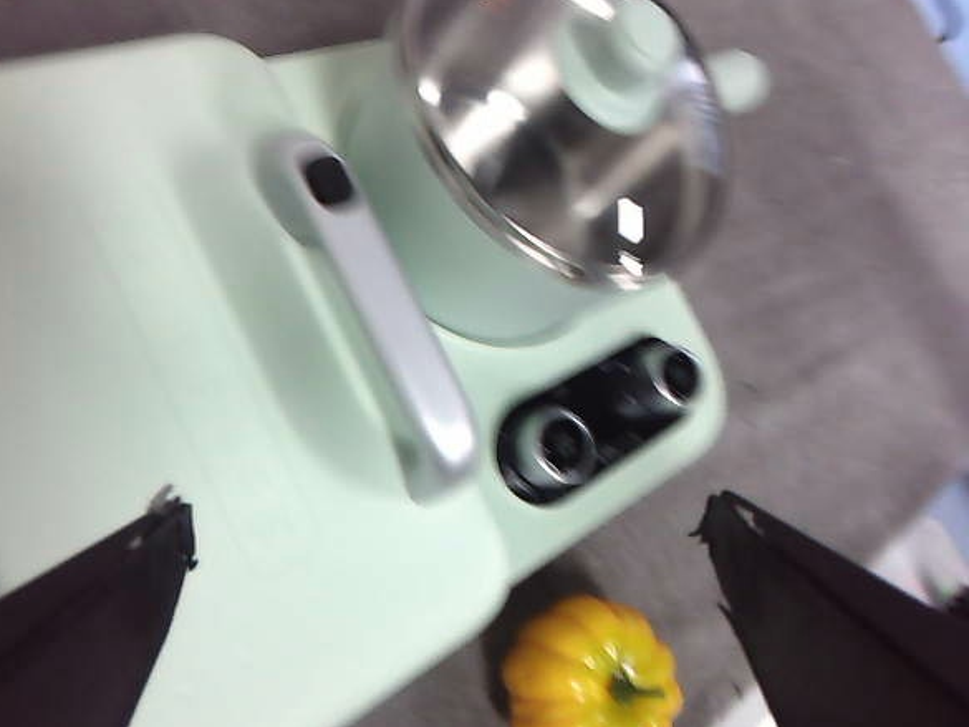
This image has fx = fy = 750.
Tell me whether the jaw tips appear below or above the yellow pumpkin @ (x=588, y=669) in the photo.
The jaw tips appear above the yellow pumpkin @ (x=588, y=669) in the photo.
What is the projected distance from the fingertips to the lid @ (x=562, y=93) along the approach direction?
Approx. 19.8 centimeters.
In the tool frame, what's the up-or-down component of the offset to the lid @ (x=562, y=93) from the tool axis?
5.8 centimeters up in the tool frame.
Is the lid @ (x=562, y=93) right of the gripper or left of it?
Pretty sure it's right.
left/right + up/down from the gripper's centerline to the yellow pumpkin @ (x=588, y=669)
Correction is 6.1 centimeters right and 18.8 centimeters down.
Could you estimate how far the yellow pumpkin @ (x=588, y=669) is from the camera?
34.0 centimeters from the camera.
